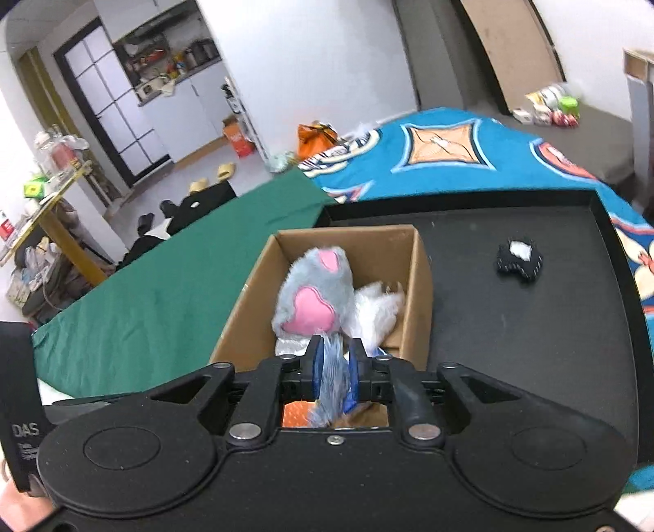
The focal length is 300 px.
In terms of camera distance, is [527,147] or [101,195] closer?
[527,147]

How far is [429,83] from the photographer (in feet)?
4.461

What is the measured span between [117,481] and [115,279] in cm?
75.5

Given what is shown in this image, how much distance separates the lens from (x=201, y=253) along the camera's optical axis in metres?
0.549

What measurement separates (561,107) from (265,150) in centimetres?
141.6

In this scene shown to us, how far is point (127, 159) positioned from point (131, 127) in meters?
0.366

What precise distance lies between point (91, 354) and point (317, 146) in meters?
1.238

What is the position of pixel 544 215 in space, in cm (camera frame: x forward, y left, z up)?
(33.6, -28.0, 7.2)

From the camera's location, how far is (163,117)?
2080 millimetres

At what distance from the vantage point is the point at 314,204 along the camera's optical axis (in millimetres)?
527

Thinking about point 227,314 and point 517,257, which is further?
point 227,314

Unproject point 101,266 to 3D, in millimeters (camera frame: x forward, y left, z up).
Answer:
(1350, 1322, 18)

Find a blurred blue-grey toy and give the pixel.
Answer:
(329, 382)

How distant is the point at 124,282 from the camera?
1.914 ft

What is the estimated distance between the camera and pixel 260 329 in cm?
28.8

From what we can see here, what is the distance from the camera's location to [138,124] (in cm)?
236.3

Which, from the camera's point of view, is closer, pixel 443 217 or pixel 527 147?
pixel 443 217

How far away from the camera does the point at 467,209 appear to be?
387 mm
